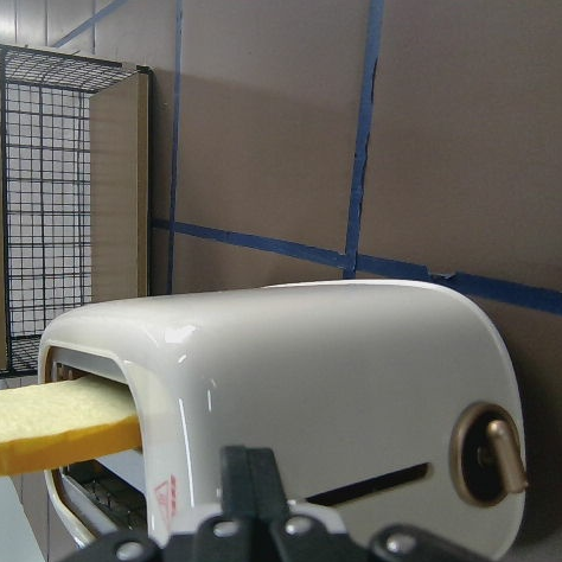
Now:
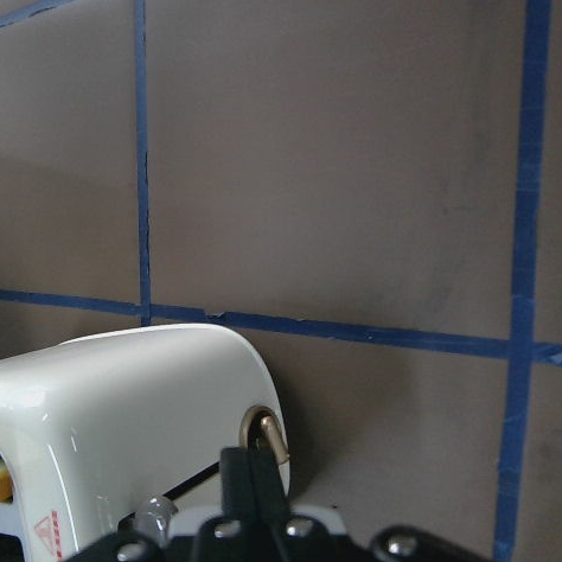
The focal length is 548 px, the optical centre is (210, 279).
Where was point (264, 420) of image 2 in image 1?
[495, 425]
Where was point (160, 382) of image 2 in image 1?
[344, 345]
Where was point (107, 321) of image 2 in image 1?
[303, 271]
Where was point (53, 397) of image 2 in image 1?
[197, 337]
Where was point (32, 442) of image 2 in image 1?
[163, 388]
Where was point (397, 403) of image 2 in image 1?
out of view
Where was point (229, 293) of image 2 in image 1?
[466, 247]
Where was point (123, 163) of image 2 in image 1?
[345, 74]
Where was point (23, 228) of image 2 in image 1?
[228, 159]
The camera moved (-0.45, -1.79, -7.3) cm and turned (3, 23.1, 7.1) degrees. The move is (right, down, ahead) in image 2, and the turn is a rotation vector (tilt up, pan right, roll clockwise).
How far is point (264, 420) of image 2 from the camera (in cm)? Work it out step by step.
Same point in image 1: (495, 425)
Lens distortion: small
Corrected for the turn = (495, 425) rotated by (-3, -23.1, -7.1) degrees = (270, 418)
Shift in x = 270 - 264 = 6 px, too small to triangulate
Depth ≈ 30.0 cm
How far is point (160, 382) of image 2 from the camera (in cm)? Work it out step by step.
Same point in image 1: (344, 345)
Lens distortion: small
Corrected for the turn = (344, 345) rotated by (-3, -23.1, -7.1) degrees = (129, 370)
Shift in x = 129 - 160 = -31 px
Pixels from centre = 129 - 210 = -81 px
Depth = (focal length × move right - pixels from centre × move ahead) / shift = (548 × (-0.45) - (-81) × (-7.3)) / (-31) = (-246.6 - 591.3) / (-31) = -837.9 / (-31) = 27.0 cm
